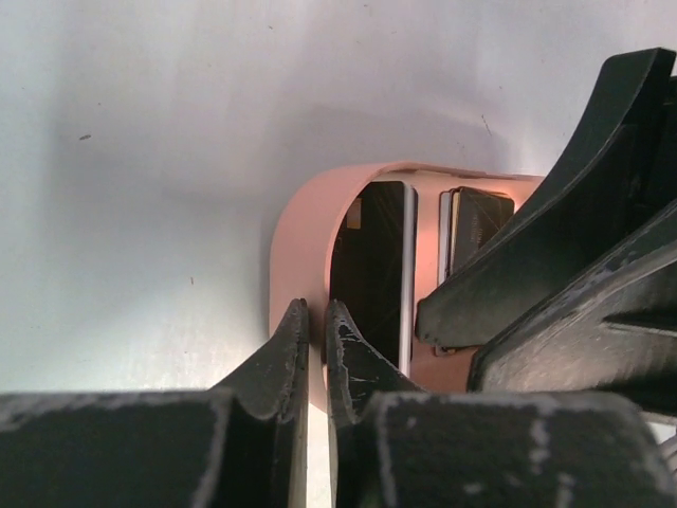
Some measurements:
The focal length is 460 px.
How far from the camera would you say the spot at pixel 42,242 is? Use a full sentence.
The distance from the camera to the spot at pixel 42,242 is 5.0 in.

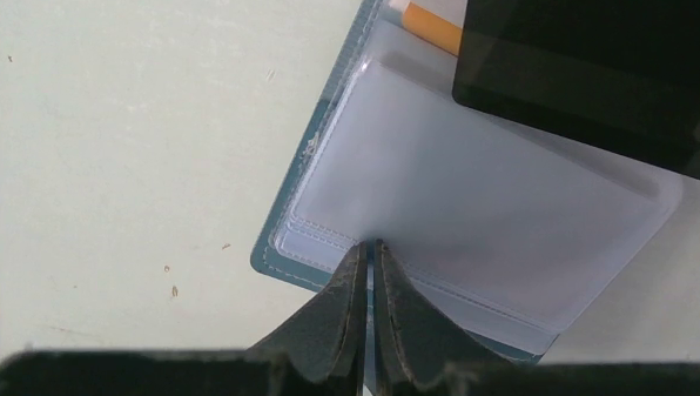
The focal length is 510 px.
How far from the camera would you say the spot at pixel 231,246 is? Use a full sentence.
The distance from the camera to the spot at pixel 231,246 is 6.2 in.

